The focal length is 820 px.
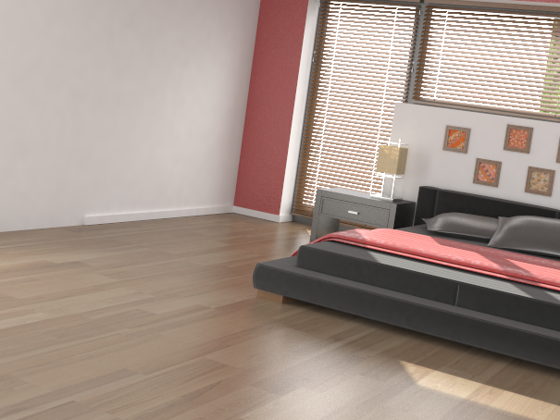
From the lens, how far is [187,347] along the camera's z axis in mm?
3510

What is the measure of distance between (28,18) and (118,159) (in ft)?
4.35

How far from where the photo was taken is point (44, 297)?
4.00 metres

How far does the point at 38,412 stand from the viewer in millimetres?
2677

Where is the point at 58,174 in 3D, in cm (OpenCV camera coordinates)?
(-151, -25, 571)

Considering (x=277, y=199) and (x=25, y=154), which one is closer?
(x=25, y=154)

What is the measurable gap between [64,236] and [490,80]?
350 cm

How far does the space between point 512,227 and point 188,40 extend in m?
2.98

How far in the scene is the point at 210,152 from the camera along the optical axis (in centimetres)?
717

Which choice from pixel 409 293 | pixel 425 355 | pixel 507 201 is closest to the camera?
pixel 425 355

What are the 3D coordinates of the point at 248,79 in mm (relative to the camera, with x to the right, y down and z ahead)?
(-286, -1195, 7458)

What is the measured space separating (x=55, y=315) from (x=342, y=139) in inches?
157

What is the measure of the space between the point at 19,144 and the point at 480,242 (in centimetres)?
311

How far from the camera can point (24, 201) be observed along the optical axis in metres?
5.50

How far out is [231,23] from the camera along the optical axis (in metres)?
7.08

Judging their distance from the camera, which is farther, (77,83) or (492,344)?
(77,83)

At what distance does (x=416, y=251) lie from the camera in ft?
15.0

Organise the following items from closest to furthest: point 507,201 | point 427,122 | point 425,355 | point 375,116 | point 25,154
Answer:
point 425,355 → point 25,154 → point 507,201 → point 427,122 → point 375,116

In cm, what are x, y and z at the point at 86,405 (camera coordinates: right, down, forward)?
(-63, 64, 277)

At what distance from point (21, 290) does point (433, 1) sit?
4.23 m

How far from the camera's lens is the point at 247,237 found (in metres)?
6.39

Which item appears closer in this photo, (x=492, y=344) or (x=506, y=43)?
(x=492, y=344)

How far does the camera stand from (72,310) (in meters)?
3.84
